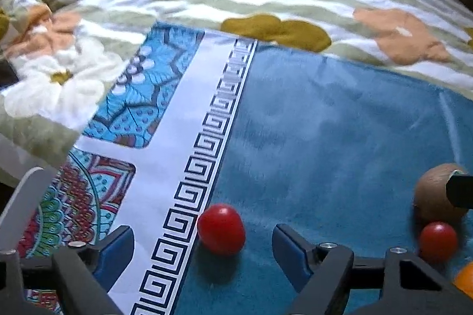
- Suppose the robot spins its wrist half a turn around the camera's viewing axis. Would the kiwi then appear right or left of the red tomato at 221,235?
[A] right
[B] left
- B
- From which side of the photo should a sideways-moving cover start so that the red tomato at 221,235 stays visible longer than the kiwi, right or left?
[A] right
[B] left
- A
